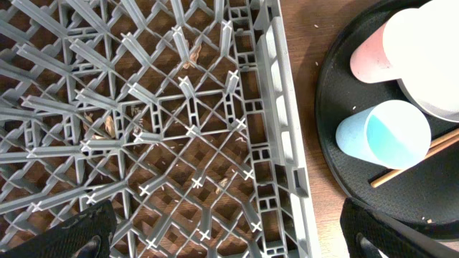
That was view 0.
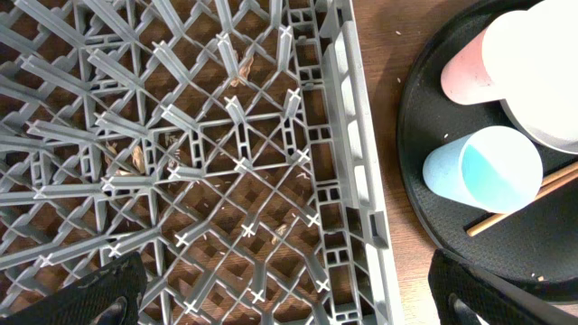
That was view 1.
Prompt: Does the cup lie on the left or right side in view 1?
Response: right

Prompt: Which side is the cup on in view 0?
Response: right

